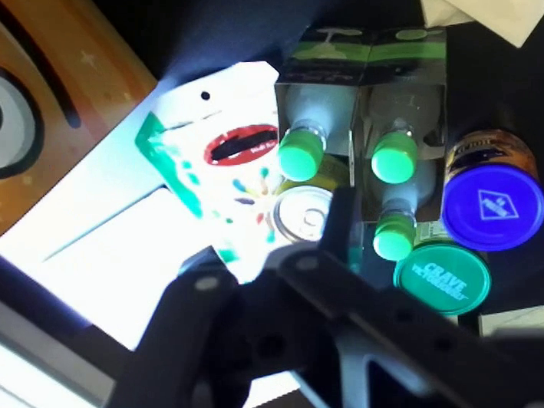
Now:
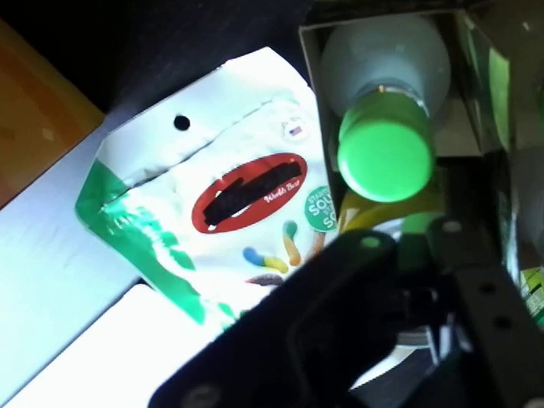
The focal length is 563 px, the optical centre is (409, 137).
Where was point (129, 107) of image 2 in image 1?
[173, 80]
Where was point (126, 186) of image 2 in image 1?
[164, 128]
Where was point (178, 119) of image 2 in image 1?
[203, 93]
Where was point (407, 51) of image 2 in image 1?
[326, 103]
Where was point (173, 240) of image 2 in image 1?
[189, 165]
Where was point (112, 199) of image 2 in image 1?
[155, 134]
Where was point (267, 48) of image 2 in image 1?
[264, 61]
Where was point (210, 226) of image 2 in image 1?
[214, 161]
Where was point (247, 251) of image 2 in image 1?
[235, 180]
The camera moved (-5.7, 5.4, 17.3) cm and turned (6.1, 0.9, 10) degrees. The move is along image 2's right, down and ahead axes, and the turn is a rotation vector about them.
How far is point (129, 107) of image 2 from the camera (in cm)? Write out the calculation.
Same point in image 1: (173, 80)
Lens distortion: small
Corrected for the turn = (173, 80) rotated by (-6.1, -0.9, -10) degrees = (162, 182)
Disparity in y = 182 - 107 = 75 px
Pixels from centre = 182 - 137 = 45 px
Depth = (focal length * move down - pixels from centre * move ahead) / disparity = (563 * 5.4 - 45 * 17.3) / 75 = (3040.2 - 778.5) / 75 = 2261.7 / 75 = 30.2 cm
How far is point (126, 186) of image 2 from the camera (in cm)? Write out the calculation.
Same point in image 1: (164, 128)
Lens distortion: small
Corrected for the turn = (164, 128) rotated by (-6.1, -0.9, -10) degrees = (159, 232)
Disparity in y = 232 - 186 = 46 px
Pixels from centre = 232 - 137 = 95 px
Depth = (focal length * move down - pixels from centre * move ahead) / disparity = (563 * 5.4 - 95 * 17.3) / 46 = (3040.2 - 1643.5) / 46 = 1396.7 / 46 = 30.4 cm
